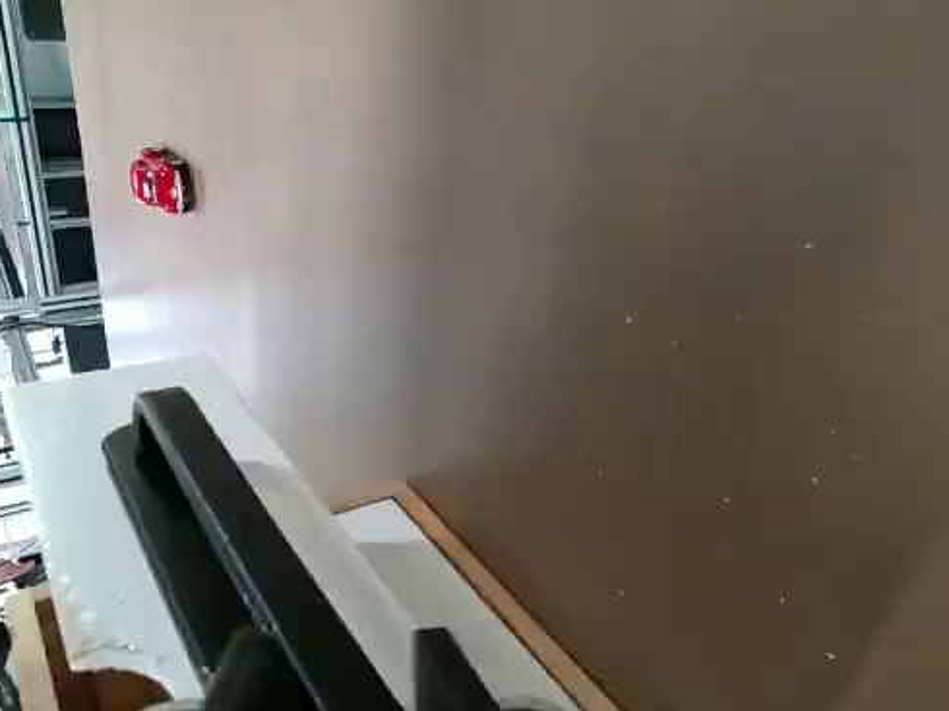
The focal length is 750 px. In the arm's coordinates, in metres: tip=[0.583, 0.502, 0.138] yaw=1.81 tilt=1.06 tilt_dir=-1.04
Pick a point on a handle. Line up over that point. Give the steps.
Handle: at (266, 601)
Going straight down, the gripper lands at: (774, 487)
Offset right in the picture ≈ -0.010 m
Offset up in the picture ≈ 0.012 m, ignoring height (the point only appears below the landing spot because of the viewpoint)
Picture right, in the arm's axes = (cos(yaw), sin(yaw)) = (cos(1.81), sin(1.81)) = (-0.237, 0.972)
Picture up, in the arm's axes = (-sin(yaw), cos(yaw)) = (-0.972, -0.237)
Move = offset right × picture right + offset up × picture up = -0.010 × (-0.237, 0.972) + 0.012 × (-0.972, -0.237) = (-0.009, -0.013) m
New position = tip + move = (0.583, 0.502) + (-0.009, -0.013) = (0.574, 0.489) m
Distance to move = √((-0.009)² + (-0.013)²) = 0.016 m
Lined up before moving (within 0.02 m)? 0.016 < 0.02, so yes
